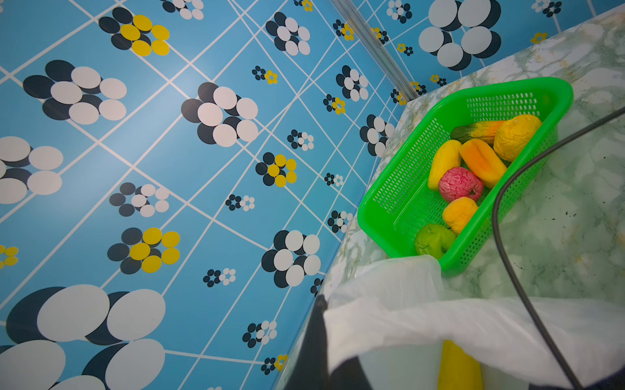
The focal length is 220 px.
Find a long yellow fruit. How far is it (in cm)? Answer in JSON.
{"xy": [446, 160], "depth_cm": 47.1}
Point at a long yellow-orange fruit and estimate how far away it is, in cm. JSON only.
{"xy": [485, 164], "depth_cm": 40.0}
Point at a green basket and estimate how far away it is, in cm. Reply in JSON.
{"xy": [400, 205], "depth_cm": 55.6}
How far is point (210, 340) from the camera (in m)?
0.510
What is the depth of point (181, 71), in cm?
51.5
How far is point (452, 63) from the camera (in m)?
0.727
